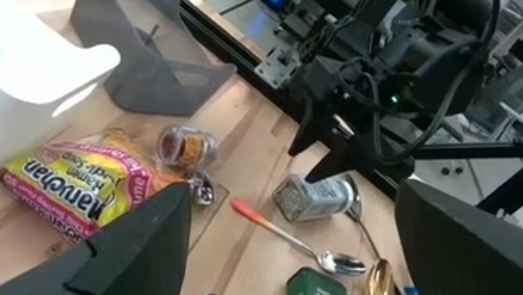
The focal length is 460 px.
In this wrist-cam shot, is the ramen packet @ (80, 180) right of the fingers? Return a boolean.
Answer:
False
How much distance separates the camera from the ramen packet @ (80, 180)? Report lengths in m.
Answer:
About 0.322 metres
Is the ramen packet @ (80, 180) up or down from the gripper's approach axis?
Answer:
Down
